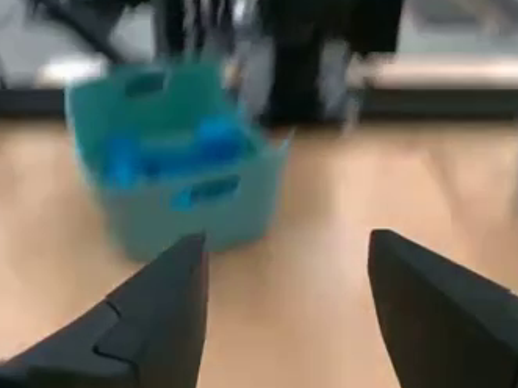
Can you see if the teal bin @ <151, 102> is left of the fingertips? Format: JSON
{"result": true}
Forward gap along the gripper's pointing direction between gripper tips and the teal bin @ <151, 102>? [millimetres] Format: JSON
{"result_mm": 385}
